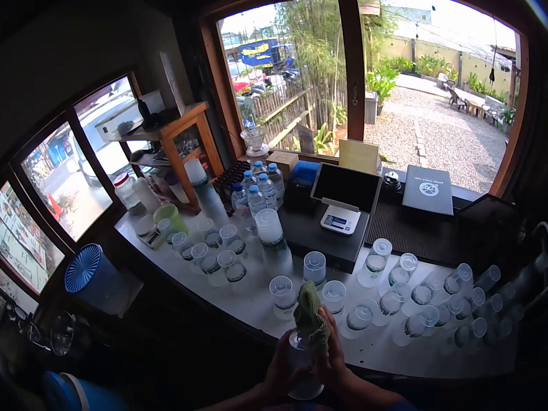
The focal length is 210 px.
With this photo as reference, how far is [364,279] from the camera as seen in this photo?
63.0cm

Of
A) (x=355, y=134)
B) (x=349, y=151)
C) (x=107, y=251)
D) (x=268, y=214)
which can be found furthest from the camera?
(x=107, y=251)

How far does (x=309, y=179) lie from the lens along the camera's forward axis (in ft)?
2.578

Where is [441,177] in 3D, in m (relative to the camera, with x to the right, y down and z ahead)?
(0.821, -0.130, 0.787)

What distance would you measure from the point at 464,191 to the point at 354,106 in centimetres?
70.9

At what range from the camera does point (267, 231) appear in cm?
53.5

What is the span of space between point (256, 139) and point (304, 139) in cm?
29.8

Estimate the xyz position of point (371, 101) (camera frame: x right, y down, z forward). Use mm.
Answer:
(1954, -2062, 3533)

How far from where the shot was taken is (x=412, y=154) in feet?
9.573

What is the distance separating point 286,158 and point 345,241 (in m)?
0.432

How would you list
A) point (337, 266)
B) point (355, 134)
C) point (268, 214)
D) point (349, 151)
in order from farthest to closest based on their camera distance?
1. point (355, 134)
2. point (349, 151)
3. point (337, 266)
4. point (268, 214)

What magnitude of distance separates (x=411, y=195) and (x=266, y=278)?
67.4cm

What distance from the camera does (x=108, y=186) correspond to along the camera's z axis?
41.74 inches

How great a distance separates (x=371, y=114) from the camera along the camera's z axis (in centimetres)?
376.7

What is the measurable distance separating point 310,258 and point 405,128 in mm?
4488

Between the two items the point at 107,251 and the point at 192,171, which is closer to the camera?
the point at 192,171

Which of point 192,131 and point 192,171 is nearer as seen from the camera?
point 192,171

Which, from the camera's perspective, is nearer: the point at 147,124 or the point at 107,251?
the point at 147,124

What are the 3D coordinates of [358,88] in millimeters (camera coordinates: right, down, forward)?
(331, -454, 683)

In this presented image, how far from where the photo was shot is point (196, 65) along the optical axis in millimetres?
776

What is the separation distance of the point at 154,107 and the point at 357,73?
3.483 ft

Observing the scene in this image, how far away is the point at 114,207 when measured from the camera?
1.091 metres

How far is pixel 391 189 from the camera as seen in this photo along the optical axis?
2.714 feet
